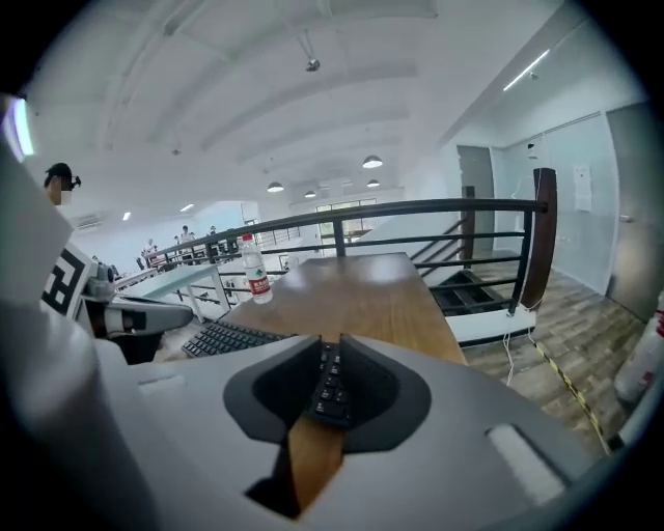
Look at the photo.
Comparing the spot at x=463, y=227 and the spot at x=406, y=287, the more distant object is the spot at x=463, y=227.
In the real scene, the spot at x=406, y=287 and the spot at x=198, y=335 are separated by fifty-nine centimetres, point to point.
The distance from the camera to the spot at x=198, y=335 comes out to thirty centimetres.
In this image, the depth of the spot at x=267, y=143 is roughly three hundred sixty centimetres.
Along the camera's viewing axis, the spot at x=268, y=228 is one hundred fourteen centimetres out.
